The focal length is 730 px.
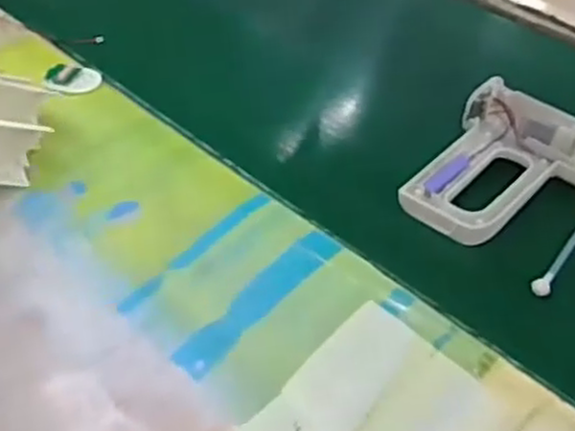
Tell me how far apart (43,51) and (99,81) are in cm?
8.5

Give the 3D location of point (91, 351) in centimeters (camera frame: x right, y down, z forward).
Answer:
(-15.5, 10.8, 58.8)

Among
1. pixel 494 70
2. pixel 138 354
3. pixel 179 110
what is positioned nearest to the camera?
pixel 138 354

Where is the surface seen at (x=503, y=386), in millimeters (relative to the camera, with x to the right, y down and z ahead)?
(159, 126, 537)

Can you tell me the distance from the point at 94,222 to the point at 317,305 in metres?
0.216

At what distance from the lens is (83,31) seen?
1.115 m

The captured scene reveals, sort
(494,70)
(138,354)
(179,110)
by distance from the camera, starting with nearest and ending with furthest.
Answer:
1. (138,354)
2. (494,70)
3. (179,110)

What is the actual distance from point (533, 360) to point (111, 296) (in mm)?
393

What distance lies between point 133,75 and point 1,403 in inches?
27.66

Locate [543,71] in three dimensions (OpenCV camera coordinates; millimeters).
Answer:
(351, -197, 974)

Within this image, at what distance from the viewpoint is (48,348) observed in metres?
0.587

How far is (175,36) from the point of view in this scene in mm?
1152

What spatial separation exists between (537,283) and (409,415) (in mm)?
166

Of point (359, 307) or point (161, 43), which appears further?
point (161, 43)

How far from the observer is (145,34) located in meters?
1.141

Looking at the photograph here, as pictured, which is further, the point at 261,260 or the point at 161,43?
the point at 161,43

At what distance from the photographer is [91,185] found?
2.277ft

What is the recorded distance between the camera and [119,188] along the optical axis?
684mm

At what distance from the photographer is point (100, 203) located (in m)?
0.671

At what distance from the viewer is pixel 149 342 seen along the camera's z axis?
0.591m

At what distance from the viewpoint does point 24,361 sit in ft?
1.900

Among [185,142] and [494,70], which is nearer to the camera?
[185,142]

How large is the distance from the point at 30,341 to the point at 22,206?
142 millimetres
